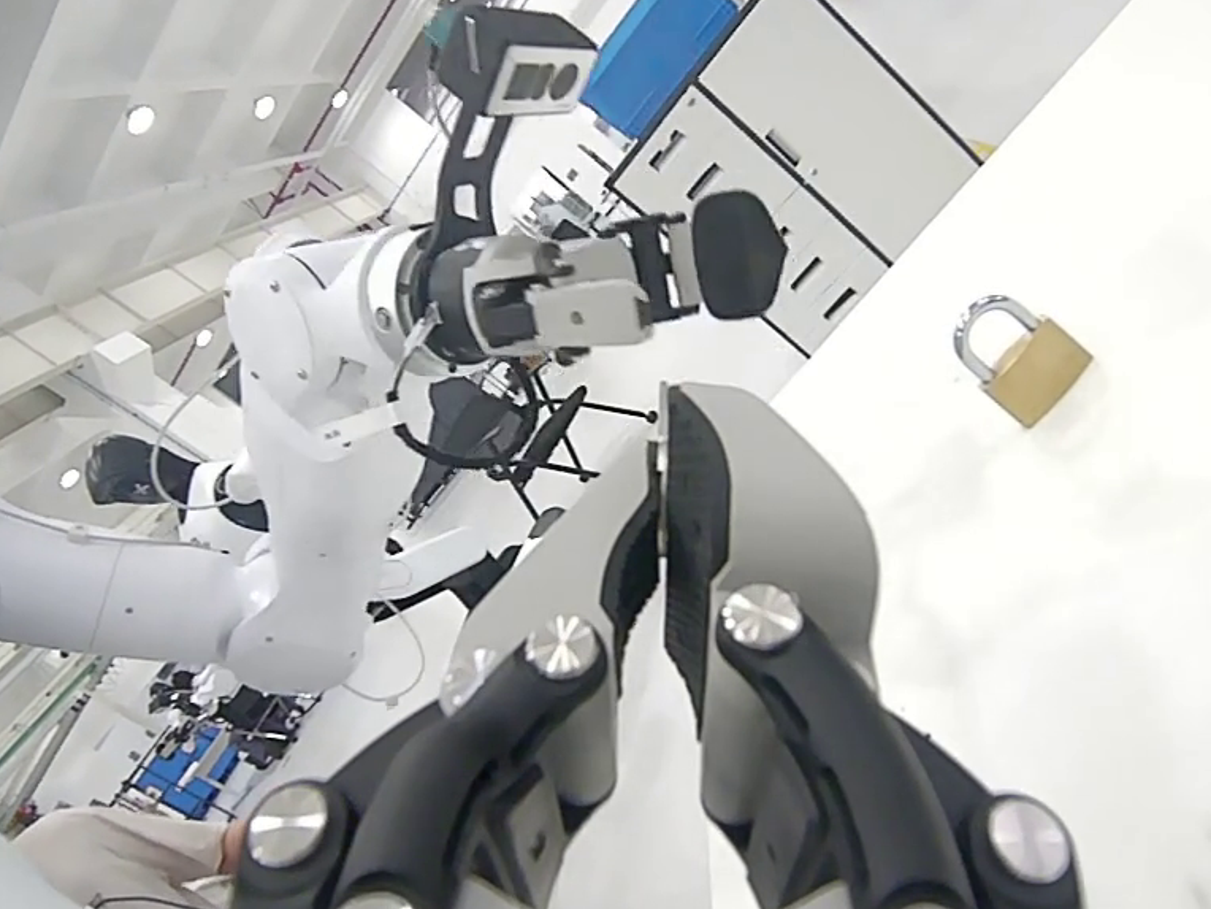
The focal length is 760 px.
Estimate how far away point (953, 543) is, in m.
0.35
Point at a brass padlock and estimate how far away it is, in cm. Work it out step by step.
Position in the image: (1040, 364)
Endpoints: (984, 386), (1046, 319)
Size in pixels = sqrt((1046 - 984)**2 + (386 - 319)**2) = 91 px
Physical size ~ 4.1 cm
Distance = focal length * physical size / size in pixels = 760 * 4.1 / 91 = 34.2 cm
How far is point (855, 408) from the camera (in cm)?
51.8
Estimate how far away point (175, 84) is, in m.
4.78
